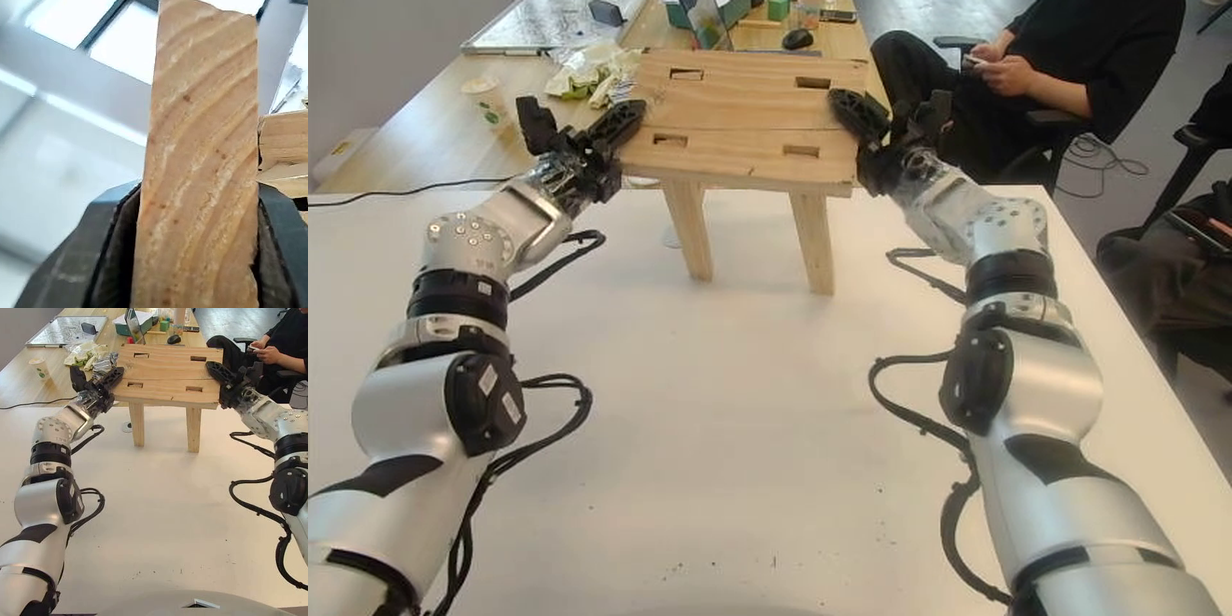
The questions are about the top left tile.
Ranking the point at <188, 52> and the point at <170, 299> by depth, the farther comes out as the point at <188, 52>.
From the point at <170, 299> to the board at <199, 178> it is 29mm.
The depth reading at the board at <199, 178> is 72mm.
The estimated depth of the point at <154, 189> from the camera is 71mm.
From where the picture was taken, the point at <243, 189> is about 70mm away.
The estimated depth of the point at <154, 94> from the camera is 84mm.
